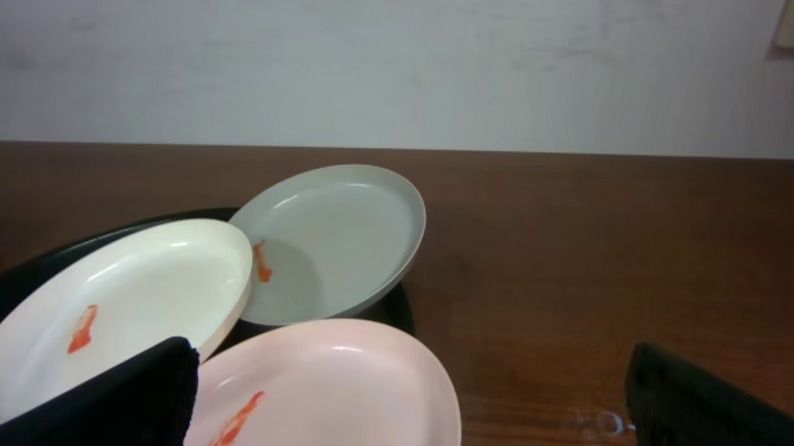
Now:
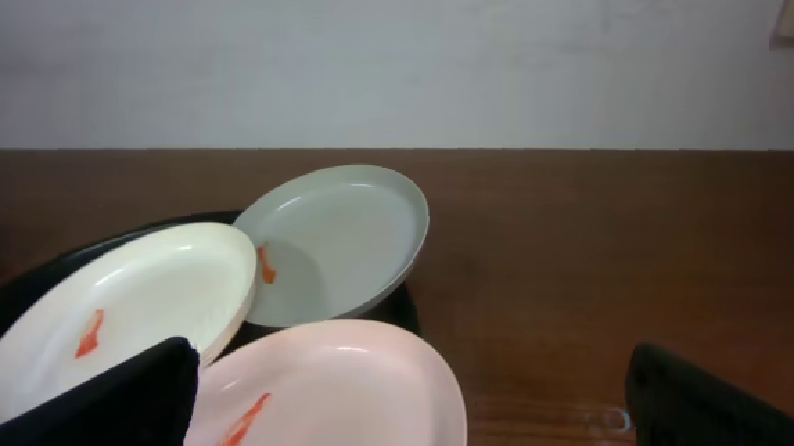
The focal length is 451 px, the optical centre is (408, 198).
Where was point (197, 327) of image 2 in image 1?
[192, 325]
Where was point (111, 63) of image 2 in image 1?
[109, 57]
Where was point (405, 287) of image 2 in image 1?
[401, 288]
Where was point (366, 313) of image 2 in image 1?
[361, 313]
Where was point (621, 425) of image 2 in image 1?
[613, 429]
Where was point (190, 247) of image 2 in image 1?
[186, 243]
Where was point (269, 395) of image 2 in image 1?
[263, 393]
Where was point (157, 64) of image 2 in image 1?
[155, 59]
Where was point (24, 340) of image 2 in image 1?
[16, 334]
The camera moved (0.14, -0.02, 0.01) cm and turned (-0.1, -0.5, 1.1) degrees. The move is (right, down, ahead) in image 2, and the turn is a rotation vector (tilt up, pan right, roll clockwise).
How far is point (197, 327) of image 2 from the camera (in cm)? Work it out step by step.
Match in image 1: (192, 325)
Lens distortion: small
Without the rotation = (192, 325) rotated by (0.1, 0.5, -1.1) degrees = (199, 328)
Disparity in x = 199 - 197 = 2 px, too small to triangulate
Estimated depth ≈ 32.5 cm
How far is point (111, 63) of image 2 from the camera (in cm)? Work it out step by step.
Match in image 1: (109, 57)
Lens distortion: small
Without the rotation = (109, 57) rotated by (0.1, 0.5, -1.1) degrees = (112, 63)
Disparity in x = 112 - 111 = 1 px, too small to triangulate
Estimated depth ≈ 63.9 cm
